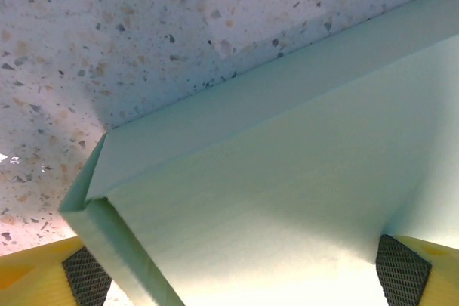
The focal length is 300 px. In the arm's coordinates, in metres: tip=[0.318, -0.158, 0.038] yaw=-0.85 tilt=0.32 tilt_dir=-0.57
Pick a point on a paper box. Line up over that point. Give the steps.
Paper box: at (238, 205)
Where the gripper would land: (245, 249)
Error right in the image ≈ -0.005 m
Error up in the image ≈ 0.027 m
Image right, in the arm's axes = (cos(yaw), sin(yaw)) = (cos(-0.85), sin(-0.85)) = (0.660, -0.751)
Image up, in the arm's axes = (-sin(yaw), cos(yaw)) = (0.751, 0.660)
Move = error right · image right + error up · image up = -0.005 · (0.660, -0.751) + 0.027 · (0.751, 0.660) = (0.017, 0.022) m
Goal = tip + move = (0.318, -0.158) + (0.017, 0.022) = (0.335, -0.136) m
Distance to move = √(0.017² + 0.022²) = 0.028 m
Lined up to begin with (within 0.02 m)? 0.028 ≥ 0.02, so no
